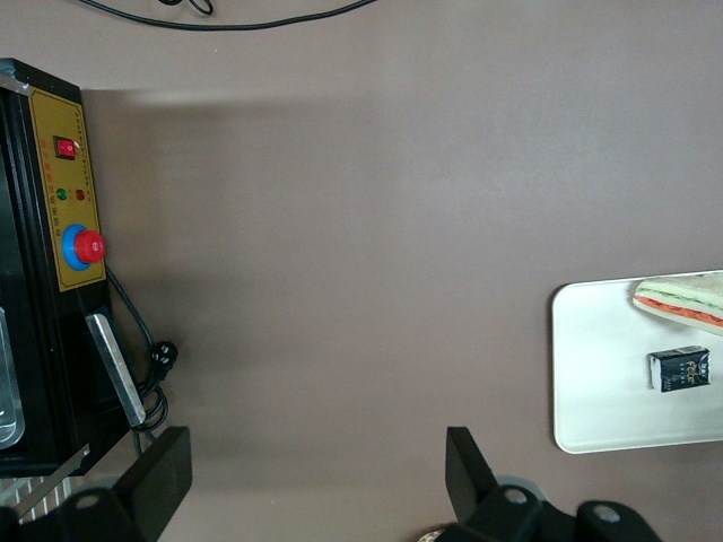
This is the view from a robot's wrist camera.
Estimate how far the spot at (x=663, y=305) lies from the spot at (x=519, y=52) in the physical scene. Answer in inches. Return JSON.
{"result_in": 14.5}
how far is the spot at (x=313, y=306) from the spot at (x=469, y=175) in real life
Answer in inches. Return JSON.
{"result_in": 10.5}
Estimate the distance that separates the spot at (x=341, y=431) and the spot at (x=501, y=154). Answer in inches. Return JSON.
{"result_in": 17.1}
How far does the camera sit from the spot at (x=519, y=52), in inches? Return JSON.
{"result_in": 21.5}
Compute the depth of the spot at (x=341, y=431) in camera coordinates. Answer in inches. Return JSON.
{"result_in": 24.3}
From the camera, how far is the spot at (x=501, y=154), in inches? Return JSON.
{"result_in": 22.2}
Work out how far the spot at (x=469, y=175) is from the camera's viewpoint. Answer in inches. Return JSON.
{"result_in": 22.4}
